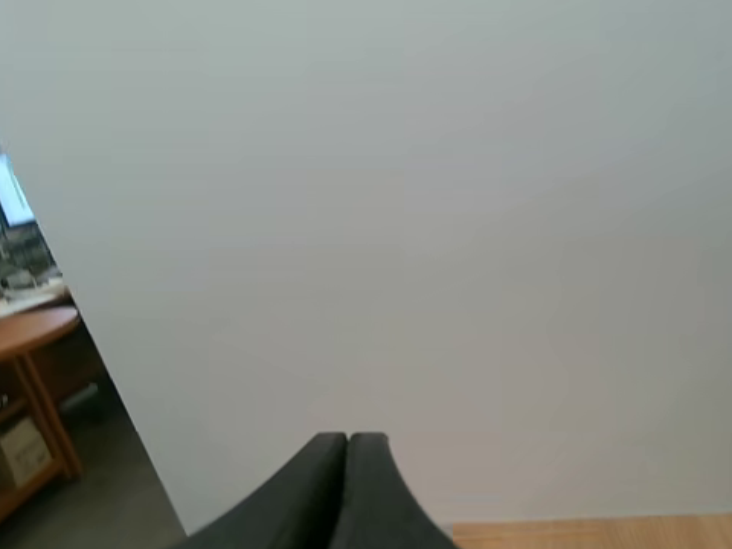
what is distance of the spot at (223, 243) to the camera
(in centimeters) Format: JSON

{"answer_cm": 51.3}

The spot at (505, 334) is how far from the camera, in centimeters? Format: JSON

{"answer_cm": 47.8}

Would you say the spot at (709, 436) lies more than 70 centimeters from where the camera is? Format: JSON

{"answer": false}

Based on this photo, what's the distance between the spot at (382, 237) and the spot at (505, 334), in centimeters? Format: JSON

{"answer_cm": 12.8}

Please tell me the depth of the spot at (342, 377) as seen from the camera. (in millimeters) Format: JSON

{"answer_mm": 535}

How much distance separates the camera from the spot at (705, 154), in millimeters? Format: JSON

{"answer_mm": 394}

